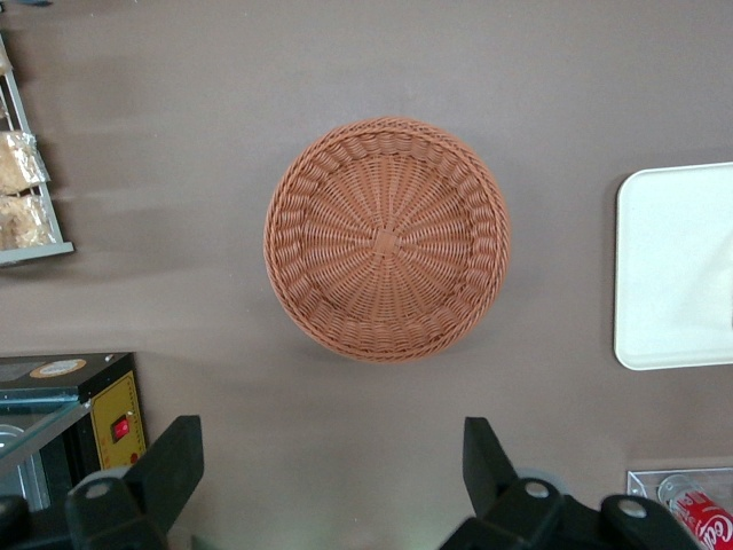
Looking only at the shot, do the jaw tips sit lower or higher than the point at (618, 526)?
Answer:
higher
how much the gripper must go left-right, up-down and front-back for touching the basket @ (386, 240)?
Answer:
right by 36 millimeters, then up by 36 millimeters, then forward by 419 millimeters
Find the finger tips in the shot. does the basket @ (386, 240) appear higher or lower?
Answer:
higher
